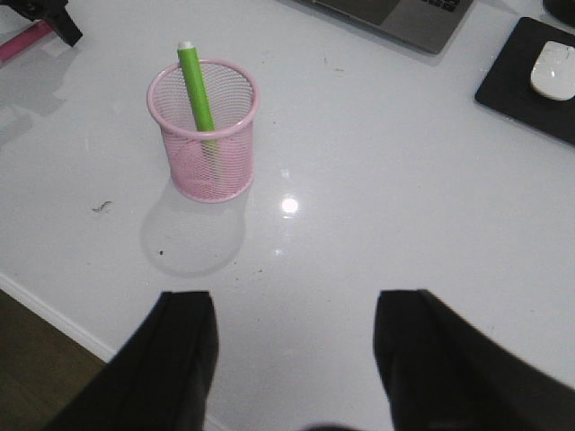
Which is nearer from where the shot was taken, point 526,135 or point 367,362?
point 367,362

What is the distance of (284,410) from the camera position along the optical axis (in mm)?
330

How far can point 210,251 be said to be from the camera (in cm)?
39.5

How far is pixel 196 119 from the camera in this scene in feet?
1.270

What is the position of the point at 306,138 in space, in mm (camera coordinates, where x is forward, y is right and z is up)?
(472, 24, 71)

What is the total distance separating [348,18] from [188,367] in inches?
22.84

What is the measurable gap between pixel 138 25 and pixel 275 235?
1.109 feet

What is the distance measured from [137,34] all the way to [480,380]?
566mm

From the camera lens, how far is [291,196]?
1.415ft

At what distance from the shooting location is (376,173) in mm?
453

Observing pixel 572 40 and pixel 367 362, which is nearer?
pixel 367 362

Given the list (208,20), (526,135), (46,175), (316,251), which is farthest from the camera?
(208,20)

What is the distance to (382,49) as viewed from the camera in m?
0.557

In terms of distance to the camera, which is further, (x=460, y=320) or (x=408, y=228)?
(x=408, y=228)

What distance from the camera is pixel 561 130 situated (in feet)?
1.630

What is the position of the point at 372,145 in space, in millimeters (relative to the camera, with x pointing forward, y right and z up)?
(472, 93, 63)

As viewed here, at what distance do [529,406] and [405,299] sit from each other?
0.041m

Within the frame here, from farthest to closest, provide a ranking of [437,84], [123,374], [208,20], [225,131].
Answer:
[208,20] → [437,84] → [225,131] → [123,374]

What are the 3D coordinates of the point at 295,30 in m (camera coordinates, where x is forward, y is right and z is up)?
(0.567, 0.013, 0.222)

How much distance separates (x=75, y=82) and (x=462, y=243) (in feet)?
1.447

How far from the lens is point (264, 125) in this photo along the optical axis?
1.570ft

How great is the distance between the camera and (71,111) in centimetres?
47.2

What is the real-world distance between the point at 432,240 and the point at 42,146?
15.42 inches
